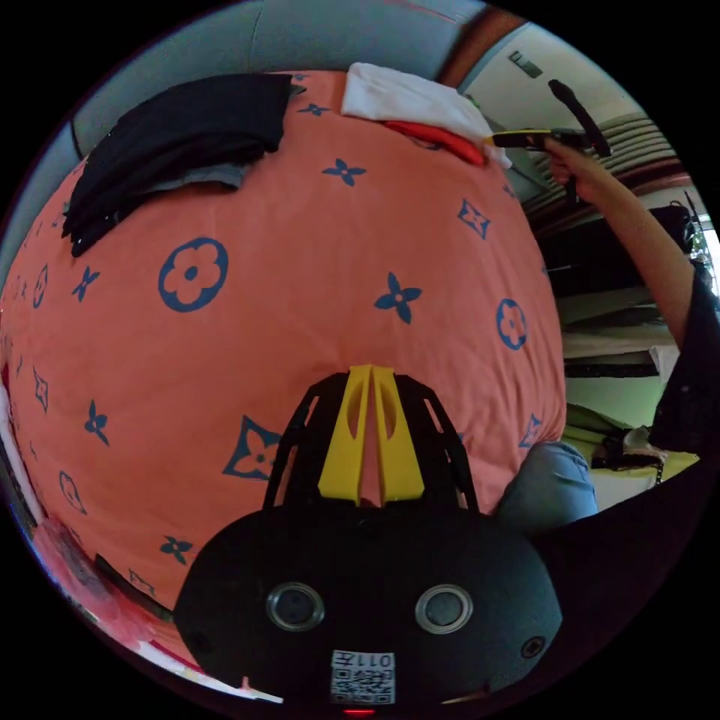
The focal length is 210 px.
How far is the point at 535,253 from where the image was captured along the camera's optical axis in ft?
0.99

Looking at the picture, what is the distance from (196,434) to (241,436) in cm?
4.6

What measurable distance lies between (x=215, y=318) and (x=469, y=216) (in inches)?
13.91

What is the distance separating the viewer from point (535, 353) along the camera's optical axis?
280 millimetres

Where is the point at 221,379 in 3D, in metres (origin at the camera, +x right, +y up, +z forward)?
(-0.125, -0.011, 0.162)

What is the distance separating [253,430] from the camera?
0.17 metres

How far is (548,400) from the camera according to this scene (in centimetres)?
29.5

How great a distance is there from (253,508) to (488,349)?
323 mm

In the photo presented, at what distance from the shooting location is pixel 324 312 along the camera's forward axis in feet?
0.62

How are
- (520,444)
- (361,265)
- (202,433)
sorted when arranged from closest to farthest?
(202,433)
(361,265)
(520,444)

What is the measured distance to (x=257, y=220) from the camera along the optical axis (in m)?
0.17

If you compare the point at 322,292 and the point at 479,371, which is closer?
the point at 322,292

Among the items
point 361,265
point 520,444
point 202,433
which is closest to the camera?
point 202,433

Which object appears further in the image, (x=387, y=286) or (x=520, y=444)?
(x=520, y=444)

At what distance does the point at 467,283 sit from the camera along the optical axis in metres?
0.24

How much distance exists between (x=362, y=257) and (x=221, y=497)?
10.96 inches

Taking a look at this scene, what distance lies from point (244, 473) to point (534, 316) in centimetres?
45.7

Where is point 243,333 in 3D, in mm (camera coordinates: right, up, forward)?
(-106, 29, 169)

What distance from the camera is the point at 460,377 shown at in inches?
9.06

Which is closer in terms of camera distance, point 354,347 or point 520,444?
point 354,347

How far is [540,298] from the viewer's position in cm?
29.4

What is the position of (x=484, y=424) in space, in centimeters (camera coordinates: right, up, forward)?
(15.9, -7.6, 24.4)

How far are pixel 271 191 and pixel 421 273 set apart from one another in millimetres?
192
